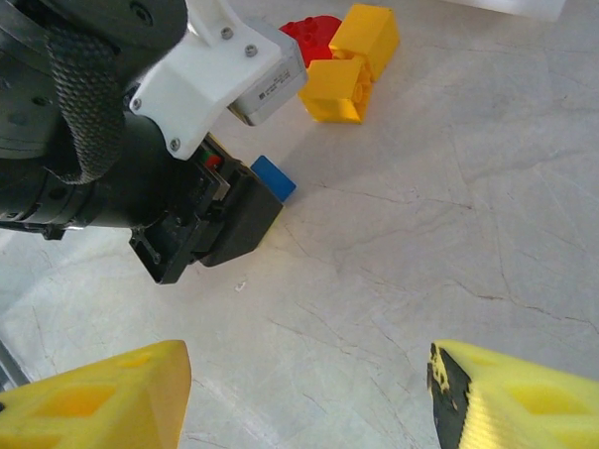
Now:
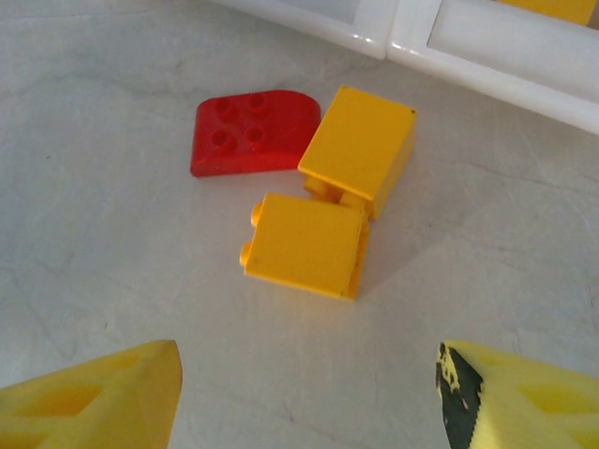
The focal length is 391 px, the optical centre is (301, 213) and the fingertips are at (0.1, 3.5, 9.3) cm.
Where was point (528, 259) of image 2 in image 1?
[460, 89]
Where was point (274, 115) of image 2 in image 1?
[318, 28]
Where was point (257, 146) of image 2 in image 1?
[308, 43]
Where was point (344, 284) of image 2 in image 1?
[350, 94]
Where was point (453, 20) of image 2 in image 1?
out of view
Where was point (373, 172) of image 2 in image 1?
[367, 40]
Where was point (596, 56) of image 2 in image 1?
out of view
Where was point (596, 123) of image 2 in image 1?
[490, 3]
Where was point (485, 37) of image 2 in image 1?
out of view
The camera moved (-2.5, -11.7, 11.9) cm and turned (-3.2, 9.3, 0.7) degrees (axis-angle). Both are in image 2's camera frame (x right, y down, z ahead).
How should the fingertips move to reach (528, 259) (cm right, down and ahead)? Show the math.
In image 1: (460, 89)
Lens distortion: small
Corrected for the turn = (460, 89) rotated by (3.2, -9.3, -0.7) degrees = (391, 70)
Parallax in y = 70 − 259 = -189 px
Pixels from centre = 70 − 213 = -143 px
Depth = (focal length × move down − pixels from centre × move ahead) ÷ parallax = (391 × (-11.7) − (-143) × 11.9) ÷ (-189) = (-4574.7 − (-1701.7)) ÷ (-189) = -2873 ÷ (-189) = 15.2 cm
Right of the camera = (x − centre x) × depth ÷ focal length = (528 − 301) × 15.2 ÷ 391 = 8.8 cm
Down from the camera = (y − centre y) × depth ÷ focal length = (259 − 213) × 15.2 ÷ 391 = 1.8 cm
Offset = (right, down, depth) − fingertips = (8.8, 1.8, 15.2) − (0.1, 3.5, 9.3) = (8.7, -1.7, 5.9) cm
Is that point where the fingertips would close? no
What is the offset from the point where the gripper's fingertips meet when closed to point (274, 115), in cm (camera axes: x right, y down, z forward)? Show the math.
In image 1: (318, 28)
Lens distortion: small
Corrected for the turn = (318, 28) rotated by (3.2, -9.3, -0.7) degrees = (251, -1)
Parallax in y = -1 − 115 = -116 px
Pixels from centre = -1 − 213 = -214 px
Depth = (focal length × move down − pixels from centre × move ahead) ÷ parallax = (391 × (-11.7) − (-214) × 11.9) ÷ (-116) = (-4574.7 − (-2546.6)) ÷ (-116) = -2028.1 ÷ (-116) = 17.5 cm
Right of the camera = (x − centre x) × depth ÷ focal length = (274 − 301) × 17.5 ÷ 391 = -1.2 cm
Down from the camera = (y − centre y) × depth ÷ focal length = (115 − 213) × 17.5 ÷ 391 = -4.4 cm
Offset = (right, down, depth) − fingertips = (-1.2, -4.4, 17.5) − (0.1, 3.5, 9.3) = (-1.3, -7.9, 8.2) cm
Is that point where the fingertips would close? no
